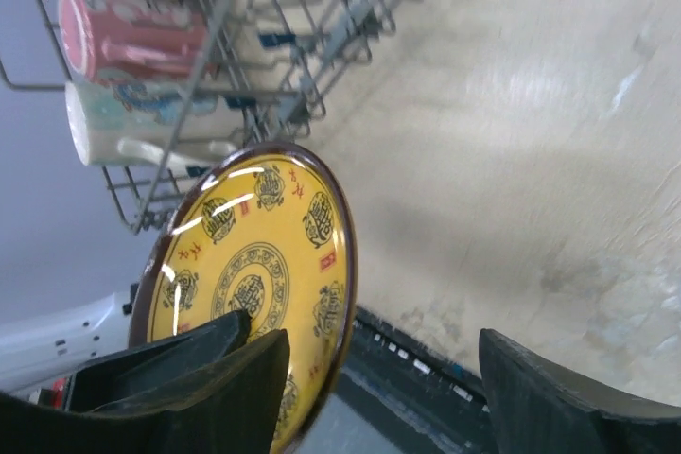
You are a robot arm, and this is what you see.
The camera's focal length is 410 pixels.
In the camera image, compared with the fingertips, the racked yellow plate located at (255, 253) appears higher.
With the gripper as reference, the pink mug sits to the left.
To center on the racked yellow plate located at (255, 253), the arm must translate left.
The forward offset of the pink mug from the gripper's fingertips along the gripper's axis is 33.9 cm.
